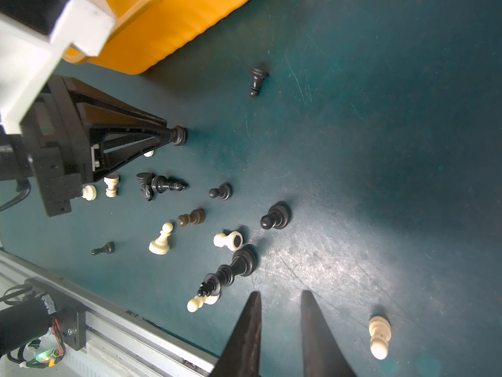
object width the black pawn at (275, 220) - 20 millimeters.
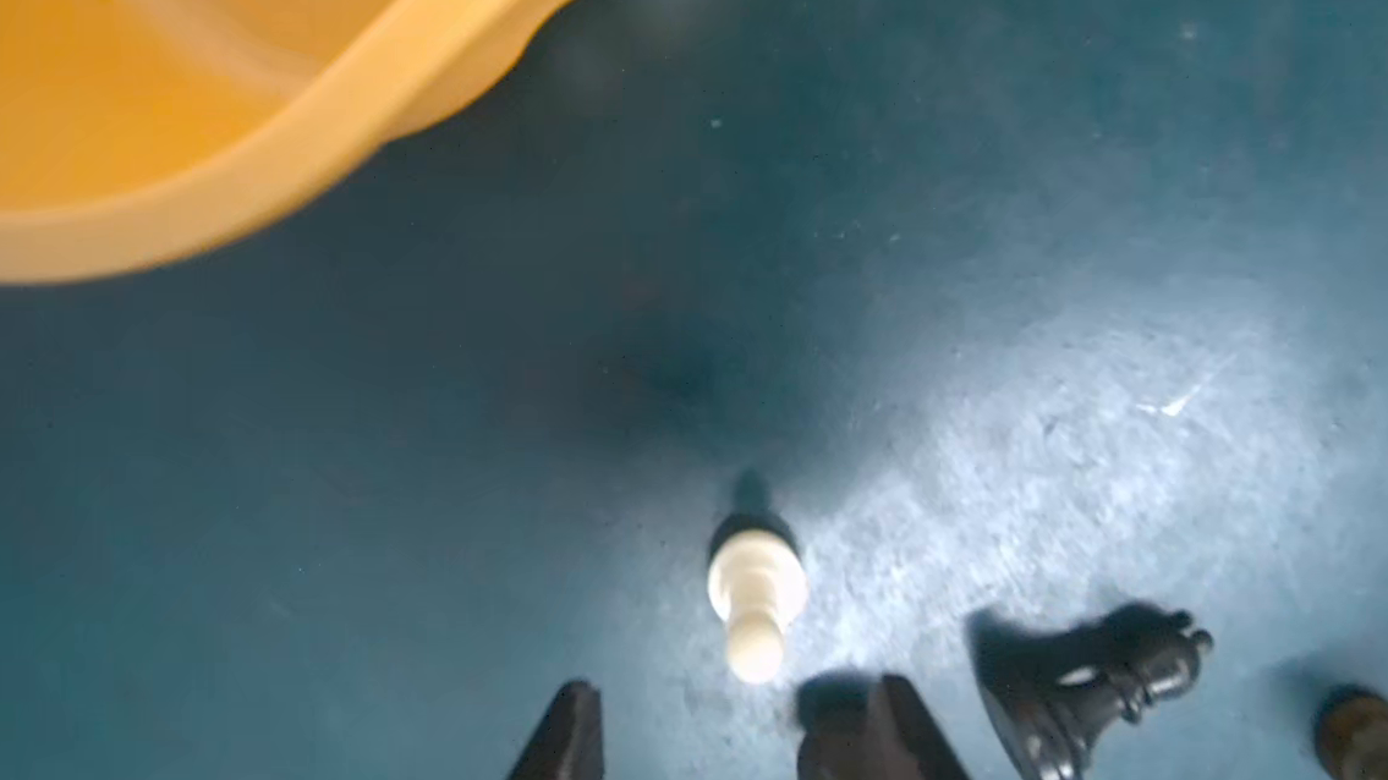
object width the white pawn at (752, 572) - 15 millimeters.
